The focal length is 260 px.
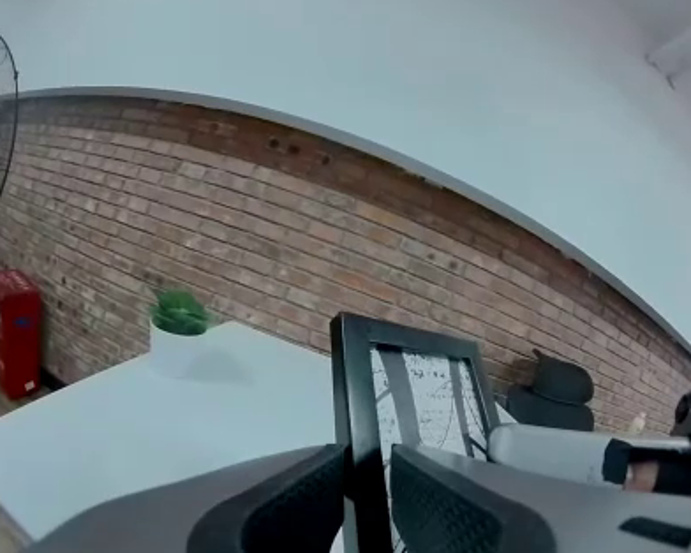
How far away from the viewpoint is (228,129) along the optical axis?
0.867 m

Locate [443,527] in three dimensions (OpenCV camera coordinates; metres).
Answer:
(0.030, 0.079, 0.059)

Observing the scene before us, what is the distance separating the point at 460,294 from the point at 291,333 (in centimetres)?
59.3

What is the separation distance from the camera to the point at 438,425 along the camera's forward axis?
4.71 inches

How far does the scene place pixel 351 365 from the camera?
0.120 meters

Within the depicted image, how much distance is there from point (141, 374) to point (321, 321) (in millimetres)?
550

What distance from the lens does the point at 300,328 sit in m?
0.867

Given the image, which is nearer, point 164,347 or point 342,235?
point 164,347

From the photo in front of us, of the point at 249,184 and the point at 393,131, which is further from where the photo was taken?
the point at 249,184

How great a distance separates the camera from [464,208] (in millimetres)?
860

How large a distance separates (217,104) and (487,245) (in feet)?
3.364

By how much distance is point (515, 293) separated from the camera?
34.01 inches

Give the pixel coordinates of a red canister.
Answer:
(13,333)

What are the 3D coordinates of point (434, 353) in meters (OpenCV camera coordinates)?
(0.049, 0.042, 0.138)

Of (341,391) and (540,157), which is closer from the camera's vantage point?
(341,391)

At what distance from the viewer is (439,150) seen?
0.730 meters

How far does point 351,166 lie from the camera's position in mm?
865

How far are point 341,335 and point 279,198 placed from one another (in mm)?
824
